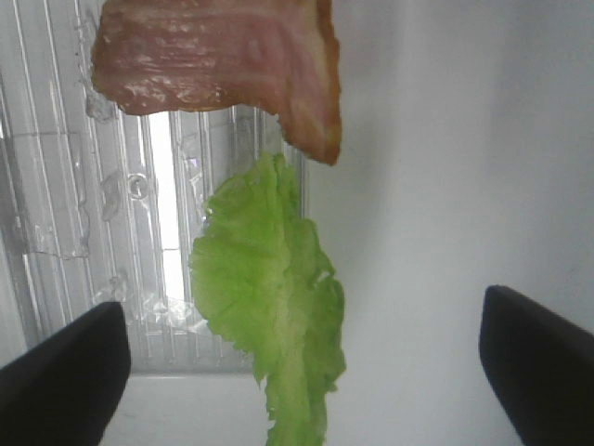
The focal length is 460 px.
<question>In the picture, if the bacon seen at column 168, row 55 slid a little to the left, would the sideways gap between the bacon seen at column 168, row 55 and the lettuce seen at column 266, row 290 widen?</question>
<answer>yes</answer>
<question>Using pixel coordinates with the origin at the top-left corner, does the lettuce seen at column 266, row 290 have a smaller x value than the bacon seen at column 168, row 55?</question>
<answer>no</answer>
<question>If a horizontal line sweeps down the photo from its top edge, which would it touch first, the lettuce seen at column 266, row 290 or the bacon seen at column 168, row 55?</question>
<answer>the bacon</answer>
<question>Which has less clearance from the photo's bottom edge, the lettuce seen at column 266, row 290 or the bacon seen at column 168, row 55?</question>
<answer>the lettuce</answer>
